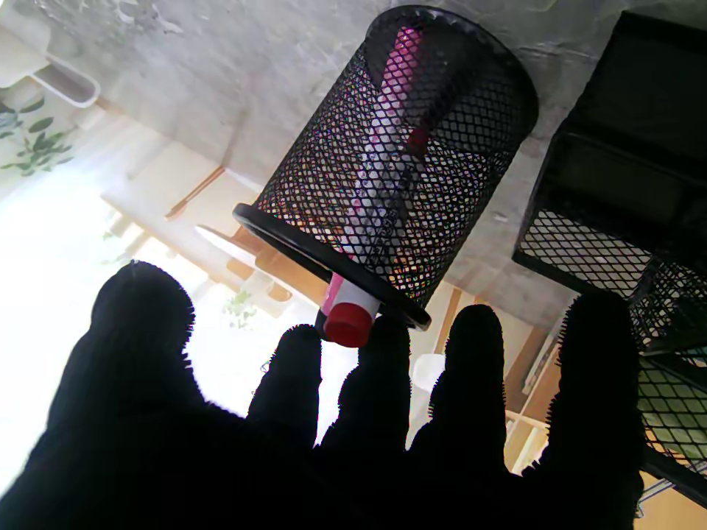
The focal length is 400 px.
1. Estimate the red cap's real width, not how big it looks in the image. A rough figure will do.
Around 13 mm.
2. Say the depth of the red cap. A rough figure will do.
Around 123 mm.
